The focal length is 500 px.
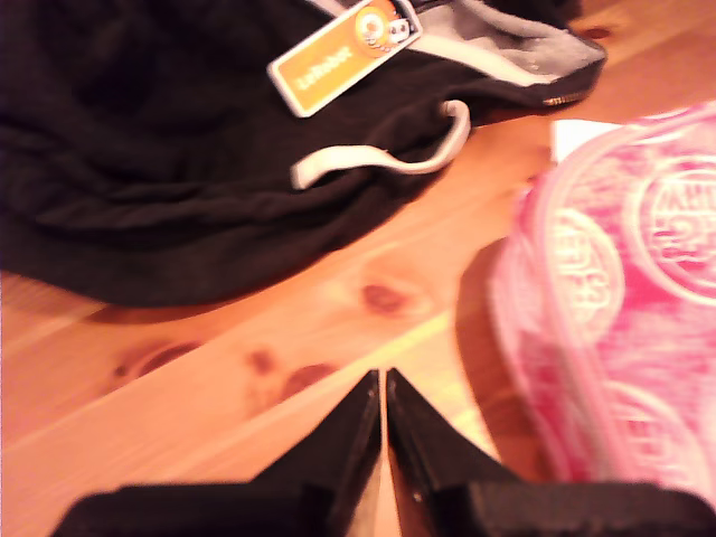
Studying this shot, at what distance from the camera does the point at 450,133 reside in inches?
11.03

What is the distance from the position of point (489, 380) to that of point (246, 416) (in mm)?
114

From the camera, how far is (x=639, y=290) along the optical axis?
5.89 inches

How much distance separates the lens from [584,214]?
16.7cm

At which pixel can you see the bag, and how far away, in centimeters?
(627,291), 15.0 centimeters

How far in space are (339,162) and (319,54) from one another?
0.280 feet

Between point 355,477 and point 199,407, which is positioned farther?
point 199,407

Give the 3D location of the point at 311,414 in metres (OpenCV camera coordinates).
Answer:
(-0.025, 0.065, 0.234)

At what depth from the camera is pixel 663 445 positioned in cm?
13.1

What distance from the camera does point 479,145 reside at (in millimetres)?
308

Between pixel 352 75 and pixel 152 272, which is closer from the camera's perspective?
pixel 152 272

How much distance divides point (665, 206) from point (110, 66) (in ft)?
0.827

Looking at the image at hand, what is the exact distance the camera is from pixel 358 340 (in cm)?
25.1

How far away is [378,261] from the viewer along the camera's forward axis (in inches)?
10.74

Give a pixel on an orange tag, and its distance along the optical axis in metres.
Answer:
(337, 50), 0.309 metres

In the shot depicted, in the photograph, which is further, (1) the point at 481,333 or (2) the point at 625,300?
(1) the point at 481,333

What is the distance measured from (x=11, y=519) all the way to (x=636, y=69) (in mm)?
424

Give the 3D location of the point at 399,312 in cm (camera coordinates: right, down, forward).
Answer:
(1.7, 1.9, 25.7)

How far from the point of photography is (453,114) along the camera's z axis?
0.936 feet
